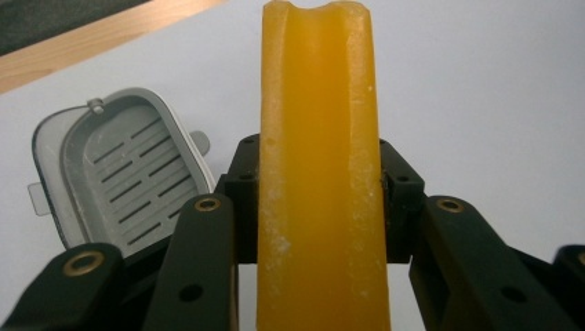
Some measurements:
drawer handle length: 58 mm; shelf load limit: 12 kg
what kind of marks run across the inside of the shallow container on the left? rows of dark slots or lines
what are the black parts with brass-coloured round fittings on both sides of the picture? the gripper's fingers
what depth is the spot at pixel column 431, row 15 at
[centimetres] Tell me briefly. The spot at pixel column 431, row 15 sits about 31.1 cm away.
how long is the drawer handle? 58 mm
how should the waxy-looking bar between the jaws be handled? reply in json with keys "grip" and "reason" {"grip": "gentle but steady", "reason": "its surface looks waxy, so it could be slippery or get dented"}
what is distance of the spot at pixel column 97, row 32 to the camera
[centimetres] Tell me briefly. Approximately 30.1 cm.
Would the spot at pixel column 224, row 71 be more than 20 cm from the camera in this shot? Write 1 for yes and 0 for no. 1
